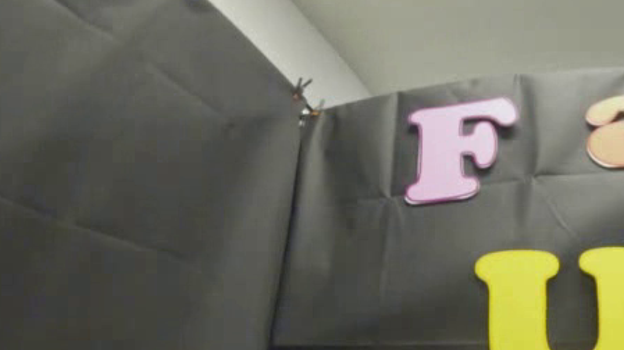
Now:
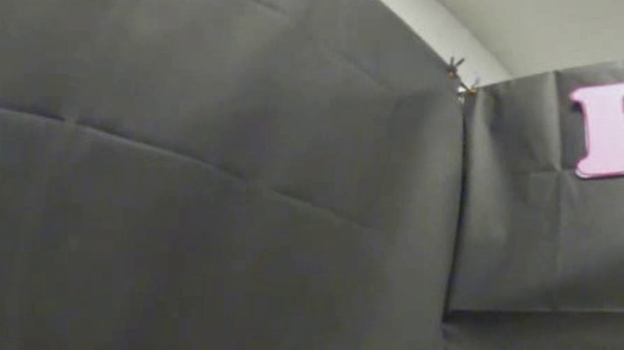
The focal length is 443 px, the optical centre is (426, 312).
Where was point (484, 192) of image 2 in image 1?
[312, 219]
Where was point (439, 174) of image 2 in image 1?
[268, 201]
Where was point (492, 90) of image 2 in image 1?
[334, 113]
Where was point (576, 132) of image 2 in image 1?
[409, 156]
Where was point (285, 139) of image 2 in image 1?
[96, 170]
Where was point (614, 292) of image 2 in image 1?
[443, 322]
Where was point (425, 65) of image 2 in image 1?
[267, 87]
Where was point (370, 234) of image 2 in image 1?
[183, 267]
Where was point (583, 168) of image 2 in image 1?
[411, 194]
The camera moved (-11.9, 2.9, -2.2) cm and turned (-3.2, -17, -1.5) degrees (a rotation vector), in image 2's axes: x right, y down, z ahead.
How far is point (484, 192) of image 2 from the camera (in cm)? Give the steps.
Match in image 1: (312, 219)
Lens distortion: too large to triangulate
Depth: about 123.2 cm
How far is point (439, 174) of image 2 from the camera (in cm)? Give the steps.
Match in image 1: (268, 201)
Lens distortion: too large to triangulate
Depth: about 122.1 cm
